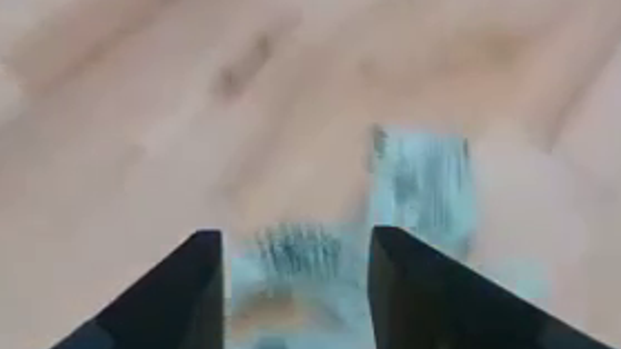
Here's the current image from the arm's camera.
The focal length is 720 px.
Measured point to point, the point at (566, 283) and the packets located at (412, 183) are 5 centimetres apart.
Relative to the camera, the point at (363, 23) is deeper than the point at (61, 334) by 8 centimetres.
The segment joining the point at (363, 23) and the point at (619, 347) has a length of 14 centimetres.
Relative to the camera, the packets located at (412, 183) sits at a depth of 23 centimetres.
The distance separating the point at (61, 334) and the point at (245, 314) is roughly 5 centimetres.
